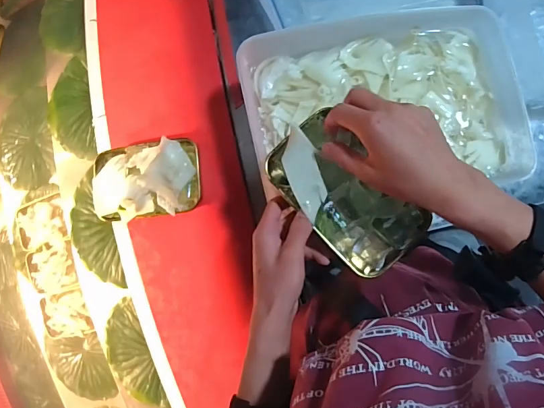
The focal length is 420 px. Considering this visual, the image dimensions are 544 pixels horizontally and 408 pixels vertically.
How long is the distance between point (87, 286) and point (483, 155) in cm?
76.7

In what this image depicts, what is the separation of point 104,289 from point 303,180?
566 mm

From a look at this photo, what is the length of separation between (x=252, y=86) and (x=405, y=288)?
1.083ft

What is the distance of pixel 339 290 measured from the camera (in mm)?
484

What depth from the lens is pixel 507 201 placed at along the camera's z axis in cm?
31.6

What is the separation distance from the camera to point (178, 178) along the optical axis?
0.579 metres

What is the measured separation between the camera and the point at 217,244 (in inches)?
24.41

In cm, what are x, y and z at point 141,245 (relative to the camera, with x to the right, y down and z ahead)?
(-20.6, 6.0, 62.8)

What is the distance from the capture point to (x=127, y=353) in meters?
0.796

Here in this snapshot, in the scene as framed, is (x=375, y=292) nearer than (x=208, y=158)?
Yes

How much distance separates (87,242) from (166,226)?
287mm

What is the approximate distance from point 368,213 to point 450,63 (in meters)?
0.269

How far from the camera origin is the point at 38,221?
86.0 cm

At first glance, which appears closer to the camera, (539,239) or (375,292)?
(539,239)

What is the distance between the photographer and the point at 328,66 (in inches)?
21.18

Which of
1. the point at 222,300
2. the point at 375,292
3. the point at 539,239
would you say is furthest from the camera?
the point at 222,300

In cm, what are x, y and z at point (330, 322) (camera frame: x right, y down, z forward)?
(6.3, 13.1, 44.2)

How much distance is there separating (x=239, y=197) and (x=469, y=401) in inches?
17.67

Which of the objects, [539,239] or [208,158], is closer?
[539,239]

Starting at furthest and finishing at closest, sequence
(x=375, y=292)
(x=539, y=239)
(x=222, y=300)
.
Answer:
1. (x=222, y=300)
2. (x=375, y=292)
3. (x=539, y=239)

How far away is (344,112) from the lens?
1.183 ft

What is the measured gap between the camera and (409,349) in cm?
28.5

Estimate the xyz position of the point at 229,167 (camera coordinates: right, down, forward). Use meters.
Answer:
(-0.064, -0.054, 0.620)
